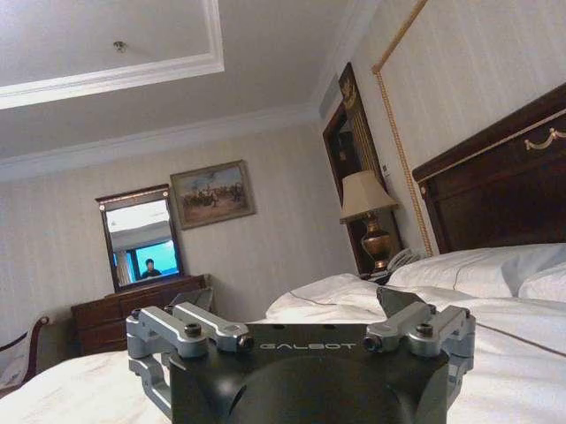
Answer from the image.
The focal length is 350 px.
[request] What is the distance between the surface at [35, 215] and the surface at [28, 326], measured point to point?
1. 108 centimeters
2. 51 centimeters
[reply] 1
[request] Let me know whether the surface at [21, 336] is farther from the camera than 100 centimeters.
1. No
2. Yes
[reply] 2
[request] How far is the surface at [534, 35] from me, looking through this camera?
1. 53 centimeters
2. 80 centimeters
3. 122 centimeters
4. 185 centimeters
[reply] 3
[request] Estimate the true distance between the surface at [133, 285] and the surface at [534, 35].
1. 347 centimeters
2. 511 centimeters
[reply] 1
